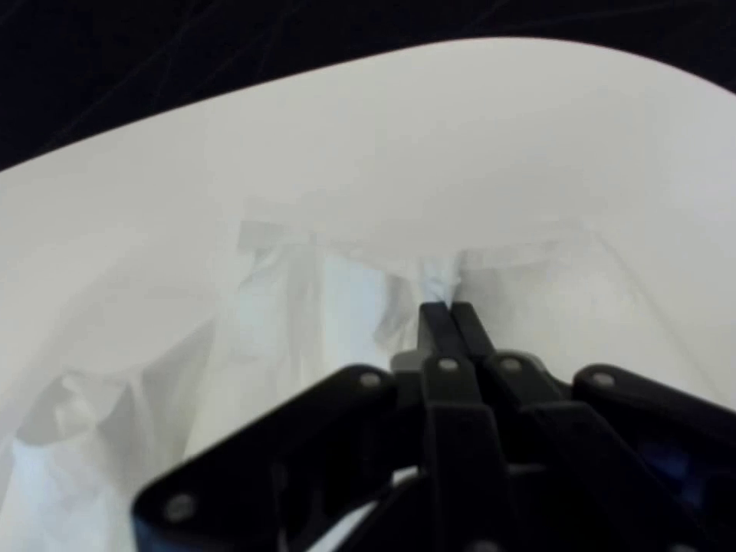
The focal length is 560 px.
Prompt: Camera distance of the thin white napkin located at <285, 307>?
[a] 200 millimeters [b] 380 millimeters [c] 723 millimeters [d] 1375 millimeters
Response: a

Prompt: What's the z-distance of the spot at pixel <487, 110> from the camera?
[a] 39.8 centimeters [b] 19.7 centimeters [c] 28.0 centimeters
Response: b

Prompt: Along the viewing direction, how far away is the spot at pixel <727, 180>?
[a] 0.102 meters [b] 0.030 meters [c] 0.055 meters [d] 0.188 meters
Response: d

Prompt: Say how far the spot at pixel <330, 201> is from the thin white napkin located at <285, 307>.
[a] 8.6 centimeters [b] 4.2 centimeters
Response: b

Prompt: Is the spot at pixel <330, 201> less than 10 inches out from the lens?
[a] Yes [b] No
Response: a

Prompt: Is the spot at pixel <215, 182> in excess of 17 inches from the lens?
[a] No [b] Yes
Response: a

